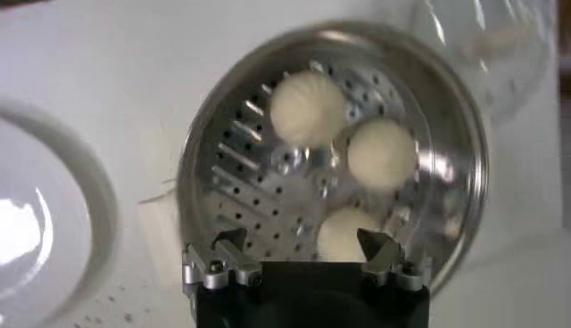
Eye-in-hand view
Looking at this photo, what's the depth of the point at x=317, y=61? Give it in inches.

approximately 12.0 in

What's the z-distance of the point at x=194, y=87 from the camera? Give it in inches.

approximately 16.4 in

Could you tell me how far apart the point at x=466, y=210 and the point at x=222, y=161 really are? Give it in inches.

approximately 10.2 in

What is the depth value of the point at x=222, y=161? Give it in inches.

approximately 11.9 in

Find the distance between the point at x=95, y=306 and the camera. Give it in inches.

approximately 17.4 in

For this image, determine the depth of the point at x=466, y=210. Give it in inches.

approximately 11.9 in

